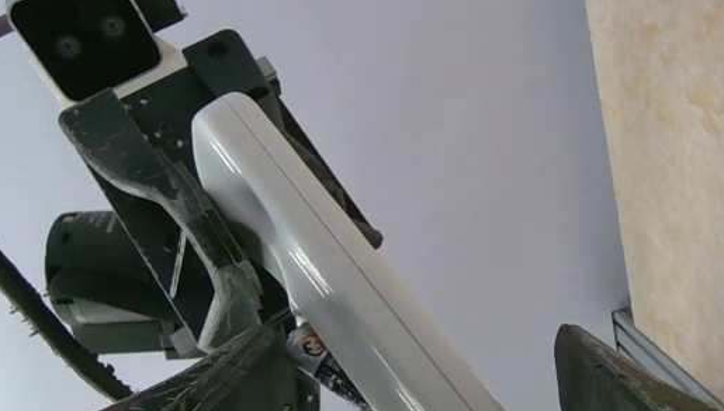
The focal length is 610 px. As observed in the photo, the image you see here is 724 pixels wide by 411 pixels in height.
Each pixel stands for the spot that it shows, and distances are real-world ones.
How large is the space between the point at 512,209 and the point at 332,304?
0.612m

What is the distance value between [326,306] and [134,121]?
0.459 feet

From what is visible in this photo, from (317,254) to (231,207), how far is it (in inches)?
1.23

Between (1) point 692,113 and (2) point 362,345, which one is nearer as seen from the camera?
(2) point 362,345

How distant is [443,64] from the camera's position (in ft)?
2.249

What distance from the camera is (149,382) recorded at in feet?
2.463

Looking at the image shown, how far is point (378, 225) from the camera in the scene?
0.721m

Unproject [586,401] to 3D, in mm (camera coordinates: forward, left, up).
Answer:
(111, -43, -38)

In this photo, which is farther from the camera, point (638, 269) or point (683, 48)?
point (638, 269)

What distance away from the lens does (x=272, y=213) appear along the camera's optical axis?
5.50 inches

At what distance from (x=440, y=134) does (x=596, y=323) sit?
31.3 centimetres

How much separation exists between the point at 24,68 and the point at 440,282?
1.669 feet

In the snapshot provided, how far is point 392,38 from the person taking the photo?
0.682 metres

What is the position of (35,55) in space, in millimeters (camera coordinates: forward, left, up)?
(245, 121, 55)

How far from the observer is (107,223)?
306 millimetres

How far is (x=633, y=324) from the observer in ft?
2.252

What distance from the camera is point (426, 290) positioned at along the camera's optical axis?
2.406 ft

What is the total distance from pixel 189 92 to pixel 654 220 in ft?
1.549

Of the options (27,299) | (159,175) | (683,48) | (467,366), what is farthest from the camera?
(683,48)

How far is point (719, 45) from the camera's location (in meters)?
0.392

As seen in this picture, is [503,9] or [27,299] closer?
[27,299]

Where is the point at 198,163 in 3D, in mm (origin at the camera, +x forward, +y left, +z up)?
(160, 41, 10)

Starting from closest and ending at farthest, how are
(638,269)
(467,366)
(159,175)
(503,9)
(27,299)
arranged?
(467,366)
(159,175)
(27,299)
(638,269)
(503,9)
